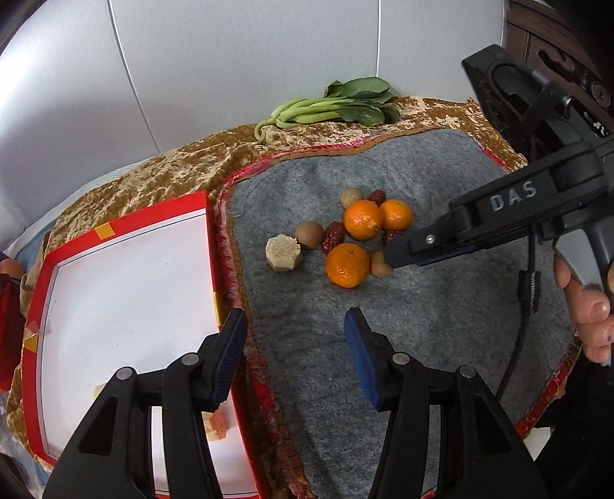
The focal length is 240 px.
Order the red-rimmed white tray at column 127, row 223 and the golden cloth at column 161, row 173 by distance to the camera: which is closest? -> The red-rimmed white tray, it seems.
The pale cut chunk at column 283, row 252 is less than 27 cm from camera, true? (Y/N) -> Y
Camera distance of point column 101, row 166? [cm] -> Roughly 29.0 cm.
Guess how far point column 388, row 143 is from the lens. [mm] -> About 261 mm.
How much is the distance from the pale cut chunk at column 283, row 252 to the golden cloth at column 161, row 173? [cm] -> That's roughly 21.5 cm.
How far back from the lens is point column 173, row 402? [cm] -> Close to 5.2 cm.
